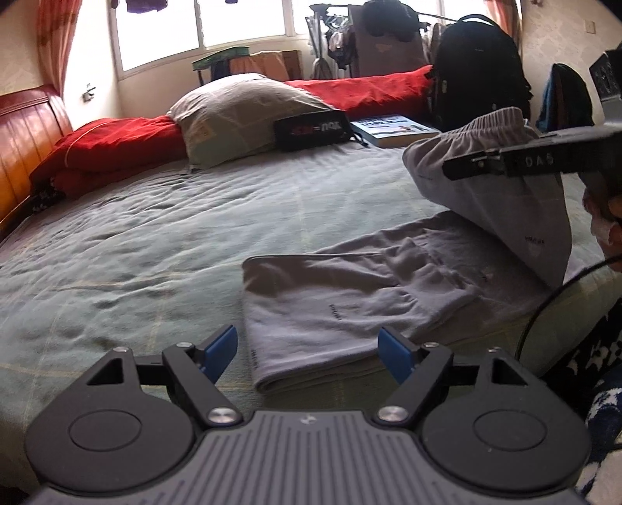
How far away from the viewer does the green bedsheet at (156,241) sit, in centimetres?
~37.9 cm
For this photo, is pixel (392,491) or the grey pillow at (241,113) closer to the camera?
Pixel (392,491)
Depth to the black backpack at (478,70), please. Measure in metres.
~0.634 m
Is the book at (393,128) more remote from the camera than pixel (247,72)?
No
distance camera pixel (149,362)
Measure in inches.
~3.3 in
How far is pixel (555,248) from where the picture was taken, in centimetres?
~17.2 cm
